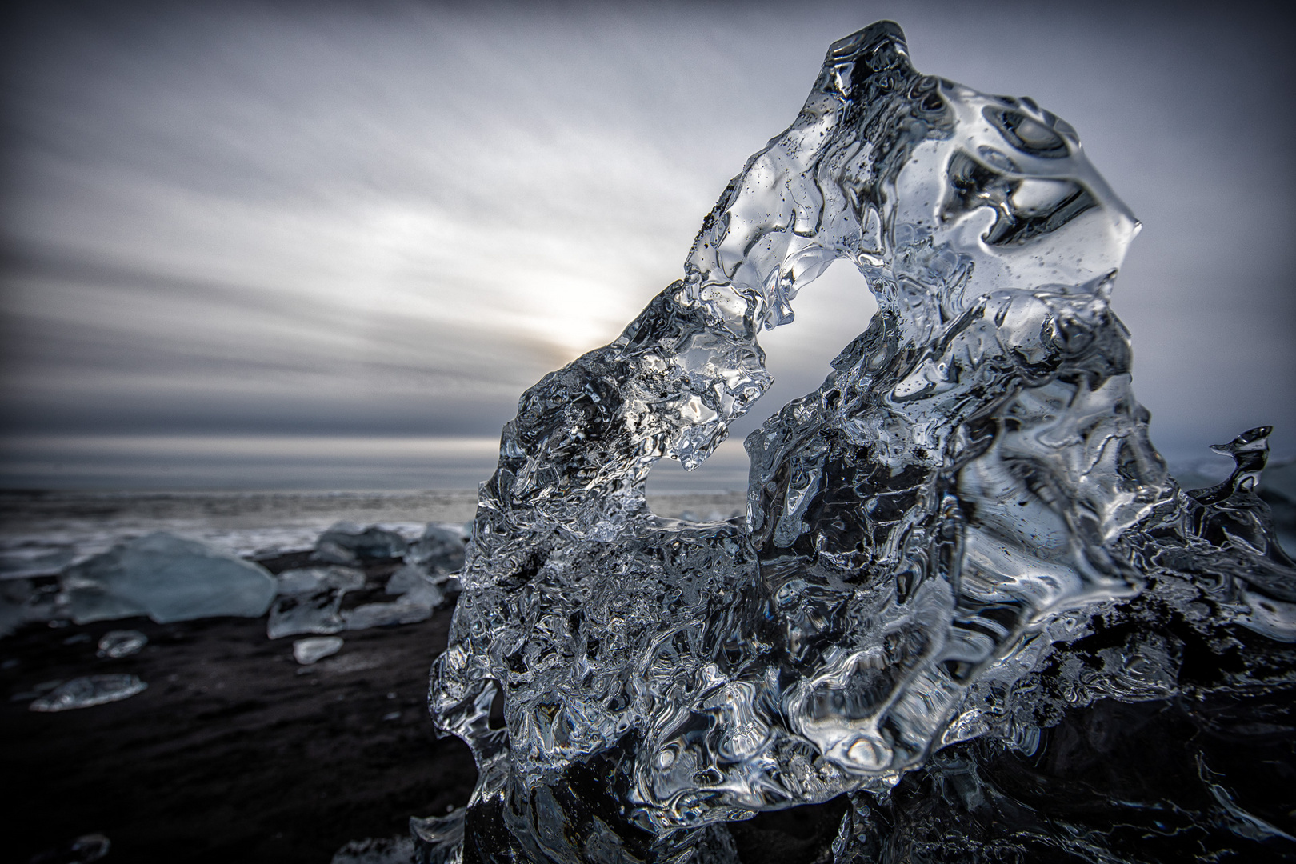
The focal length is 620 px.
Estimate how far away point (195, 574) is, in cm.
318.1
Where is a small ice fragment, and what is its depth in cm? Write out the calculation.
Location: (165, 583)
Endpoints: (58, 581), (274, 583)
Span in the image = √((274 − 58)² + (583 − 581)²) = 216 px
Actual span ≈ 110.0 cm
Depth = focal length × actual span / span in the image = 620 × 110.0 / 216 = 315.7 cm
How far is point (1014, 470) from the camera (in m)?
1.054
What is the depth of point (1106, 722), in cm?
118.8
